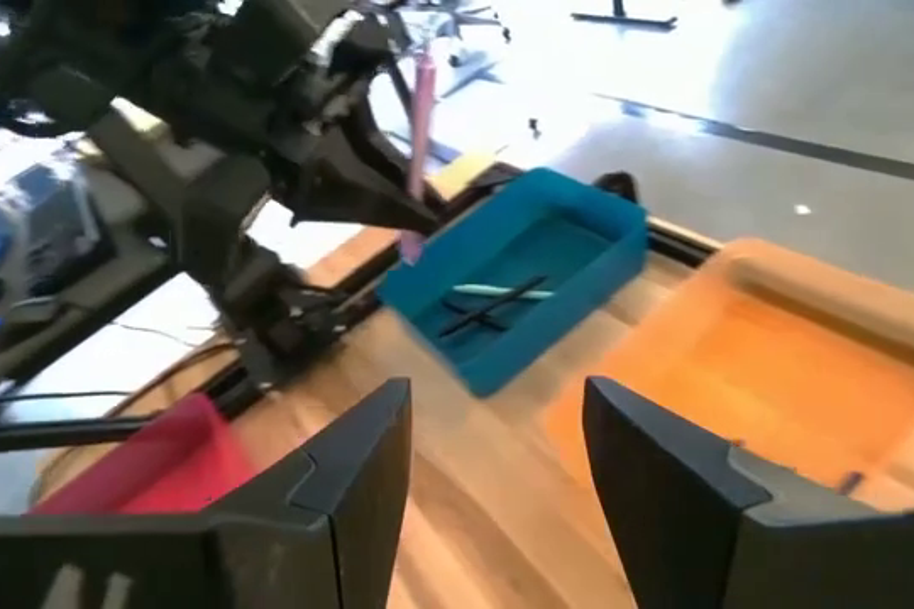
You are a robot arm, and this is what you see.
Input: By how much should the gripper move forward to bring its tips level with the slim purple pen? Round it.
Output: about 21 cm
Input: Lining up with the slim purple pen — what's the left/right and up/down move for the gripper? Round it.
Output: 3 cm left, 3 cm up
